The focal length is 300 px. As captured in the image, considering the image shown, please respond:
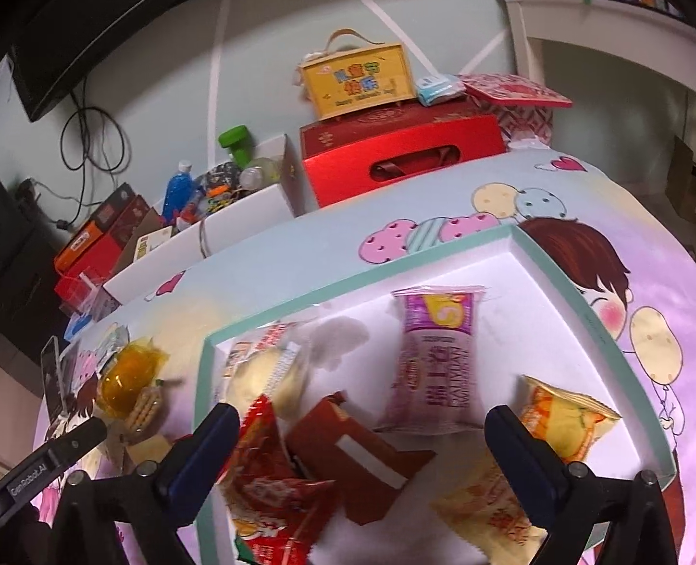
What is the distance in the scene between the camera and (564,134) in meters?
0.651

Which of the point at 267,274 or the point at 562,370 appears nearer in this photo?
the point at 562,370

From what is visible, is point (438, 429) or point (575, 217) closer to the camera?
point (438, 429)

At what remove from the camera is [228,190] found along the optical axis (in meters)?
0.574

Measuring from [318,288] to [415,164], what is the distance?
0.295 meters

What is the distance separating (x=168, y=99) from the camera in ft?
1.607

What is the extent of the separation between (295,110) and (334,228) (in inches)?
16.48

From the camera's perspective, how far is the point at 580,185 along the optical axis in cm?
25.6

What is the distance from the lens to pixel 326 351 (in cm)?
22.2

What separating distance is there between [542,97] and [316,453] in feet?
2.035

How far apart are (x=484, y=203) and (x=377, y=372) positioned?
8.35 inches

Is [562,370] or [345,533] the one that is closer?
[345,533]

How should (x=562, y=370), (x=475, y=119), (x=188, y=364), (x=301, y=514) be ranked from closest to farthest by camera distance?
(x=301, y=514) → (x=562, y=370) → (x=188, y=364) → (x=475, y=119)

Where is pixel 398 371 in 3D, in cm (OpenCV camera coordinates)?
(2.9, 5.0, 16.1)

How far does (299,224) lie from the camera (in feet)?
1.226

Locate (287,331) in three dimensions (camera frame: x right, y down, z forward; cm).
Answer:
(-3.9, 3.0, 18.3)

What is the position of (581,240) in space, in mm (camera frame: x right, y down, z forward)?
(209, -45, 205)

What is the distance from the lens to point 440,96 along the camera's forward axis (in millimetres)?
453

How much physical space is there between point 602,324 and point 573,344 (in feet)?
0.101

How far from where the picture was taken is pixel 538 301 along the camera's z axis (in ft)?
0.629

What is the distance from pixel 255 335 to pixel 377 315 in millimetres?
95

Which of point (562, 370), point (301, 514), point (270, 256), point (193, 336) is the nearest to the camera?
point (301, 514)

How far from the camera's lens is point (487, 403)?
156 mm
